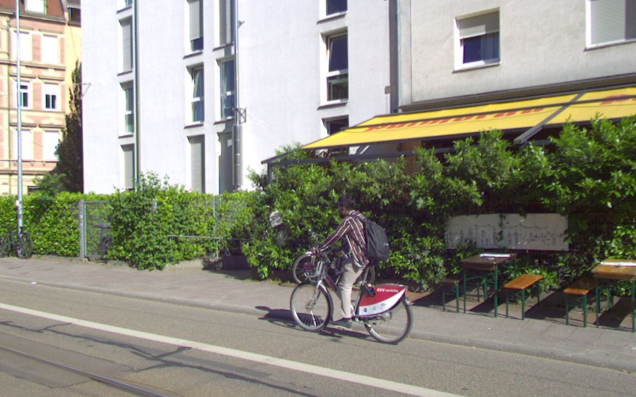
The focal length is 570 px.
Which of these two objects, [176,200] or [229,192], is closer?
[176,200]

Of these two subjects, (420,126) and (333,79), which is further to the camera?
(333,79)

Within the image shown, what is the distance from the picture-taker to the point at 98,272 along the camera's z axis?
1343 cm

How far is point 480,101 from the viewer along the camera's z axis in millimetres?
14786

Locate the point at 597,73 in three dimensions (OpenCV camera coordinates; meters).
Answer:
(6.15, -2.69, 13.49)

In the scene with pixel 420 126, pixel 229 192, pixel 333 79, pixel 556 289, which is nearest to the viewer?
pixel 556 289

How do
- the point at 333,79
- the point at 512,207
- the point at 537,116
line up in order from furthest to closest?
the point at 333,79 → the point at 537,116 → the point at 512,207

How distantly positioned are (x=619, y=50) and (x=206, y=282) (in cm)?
1060

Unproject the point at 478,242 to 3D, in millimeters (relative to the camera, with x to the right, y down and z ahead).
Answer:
(2587, 699, 9726)

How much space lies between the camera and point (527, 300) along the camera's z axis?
8302mm

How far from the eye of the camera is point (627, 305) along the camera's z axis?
848 cm

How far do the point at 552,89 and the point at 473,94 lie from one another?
5.97ft

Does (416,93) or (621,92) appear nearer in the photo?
(621,92)

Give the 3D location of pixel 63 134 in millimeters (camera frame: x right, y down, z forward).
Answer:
(-17085, -4183, 36849)

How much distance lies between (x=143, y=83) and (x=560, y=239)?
18686mm

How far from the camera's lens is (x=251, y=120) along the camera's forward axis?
20002 mm

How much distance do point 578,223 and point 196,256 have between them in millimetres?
9964

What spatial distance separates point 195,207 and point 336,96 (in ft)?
19.3

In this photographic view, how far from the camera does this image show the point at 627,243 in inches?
338

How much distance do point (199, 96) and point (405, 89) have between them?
8.67 metres

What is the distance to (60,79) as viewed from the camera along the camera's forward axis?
1635 inches

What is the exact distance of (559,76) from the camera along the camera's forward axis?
47.8ft

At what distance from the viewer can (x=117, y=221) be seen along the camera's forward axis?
49.7ft
